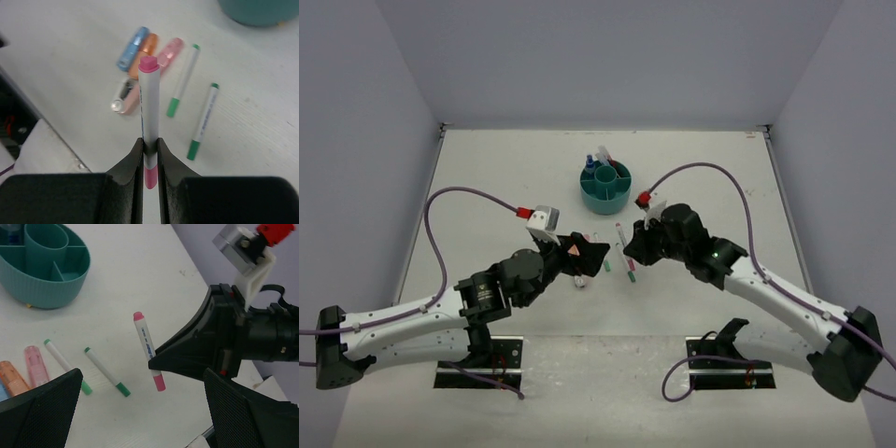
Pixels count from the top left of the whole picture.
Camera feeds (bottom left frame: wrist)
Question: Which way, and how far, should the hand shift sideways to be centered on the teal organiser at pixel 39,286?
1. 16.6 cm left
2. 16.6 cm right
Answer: 1.

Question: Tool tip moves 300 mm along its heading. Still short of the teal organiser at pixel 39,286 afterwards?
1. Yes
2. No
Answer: 2.

